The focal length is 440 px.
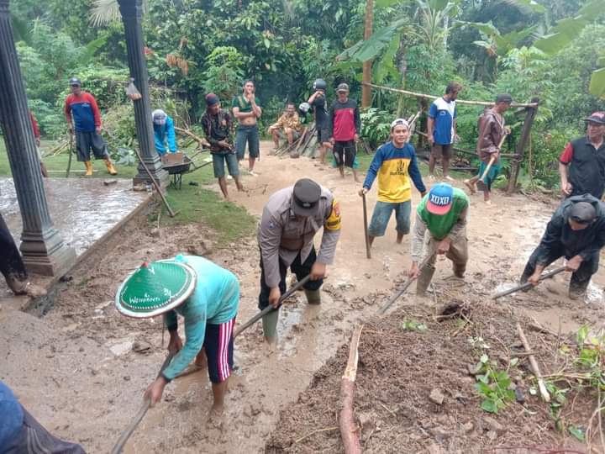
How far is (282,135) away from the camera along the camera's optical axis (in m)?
12.2

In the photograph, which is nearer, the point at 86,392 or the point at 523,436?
the point at 523,436

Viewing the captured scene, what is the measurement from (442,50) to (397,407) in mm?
10399

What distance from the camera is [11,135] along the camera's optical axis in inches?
159

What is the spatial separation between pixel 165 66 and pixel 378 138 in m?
7.39

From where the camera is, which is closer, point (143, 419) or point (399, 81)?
point (143, 419)

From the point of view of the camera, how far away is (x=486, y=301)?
158 inches

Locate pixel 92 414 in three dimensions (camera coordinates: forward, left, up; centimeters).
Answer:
(308, 146, -130)

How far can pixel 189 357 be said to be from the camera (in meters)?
2.56

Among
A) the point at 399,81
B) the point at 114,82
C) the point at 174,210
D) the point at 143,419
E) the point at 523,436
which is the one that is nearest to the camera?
the point at 523,436

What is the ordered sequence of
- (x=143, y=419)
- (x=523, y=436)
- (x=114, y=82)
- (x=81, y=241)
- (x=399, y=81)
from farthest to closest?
(x=114, y=82)
(x=399, y=81)
(x=81, y=241)
(x=143, y=419)
(x=523, y=436)

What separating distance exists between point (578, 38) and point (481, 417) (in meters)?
11.7

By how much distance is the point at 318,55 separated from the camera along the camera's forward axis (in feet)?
42.9

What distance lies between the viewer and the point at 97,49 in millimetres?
16141

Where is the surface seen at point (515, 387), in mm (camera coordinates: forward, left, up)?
(2762, -1328, -998)

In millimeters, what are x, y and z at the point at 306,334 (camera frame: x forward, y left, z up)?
(4125, -35, -998)

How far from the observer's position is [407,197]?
5.53m

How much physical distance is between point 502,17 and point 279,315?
14332 mm

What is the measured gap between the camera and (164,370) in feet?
8.48

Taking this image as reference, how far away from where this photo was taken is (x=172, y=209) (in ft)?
22.4

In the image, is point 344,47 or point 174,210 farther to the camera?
point 344,47

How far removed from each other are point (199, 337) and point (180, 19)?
44.8ft

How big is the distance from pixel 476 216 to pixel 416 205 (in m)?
0.94
